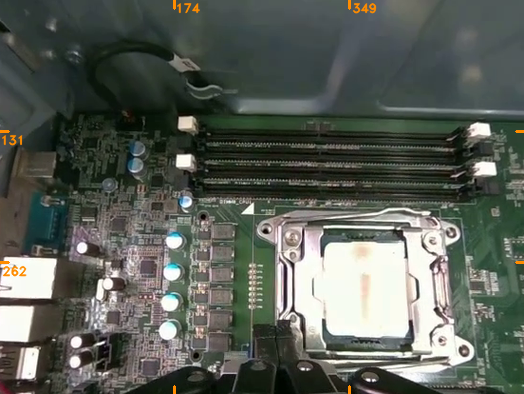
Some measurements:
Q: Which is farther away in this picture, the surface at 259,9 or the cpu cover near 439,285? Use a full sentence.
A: Of the surface at 259,9 and the cpu cover near 439,285, the more remote from the camera is the cpu cover near 439,285.
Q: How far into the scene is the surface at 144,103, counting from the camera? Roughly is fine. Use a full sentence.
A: The camera is separated from the surface at 144,103 by 195 millimeters.
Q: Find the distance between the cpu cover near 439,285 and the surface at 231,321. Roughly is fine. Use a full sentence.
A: The direct distance between the cpu cover near 439,285 and the surface at 231,321 works out to 100 millimeters.
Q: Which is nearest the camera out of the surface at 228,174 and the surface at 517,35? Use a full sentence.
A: Looking at the surface at 228,174 and the surface at 517,35, what sits nearer the lens is the surface at 517,35.
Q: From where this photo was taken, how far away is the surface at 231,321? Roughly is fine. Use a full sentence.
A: The range from the camera to the surface at 231,321 is 180 millimeters.
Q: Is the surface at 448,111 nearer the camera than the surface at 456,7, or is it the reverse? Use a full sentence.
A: The nearer to the camera, of the surface at 448,111 and the surface at 456,7, is the surface at 456,7.
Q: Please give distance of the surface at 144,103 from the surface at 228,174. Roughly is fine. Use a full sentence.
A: Measured in 3D, the distance from the surface at 144,103 to the surface at 228,174 is 58 millimeters.
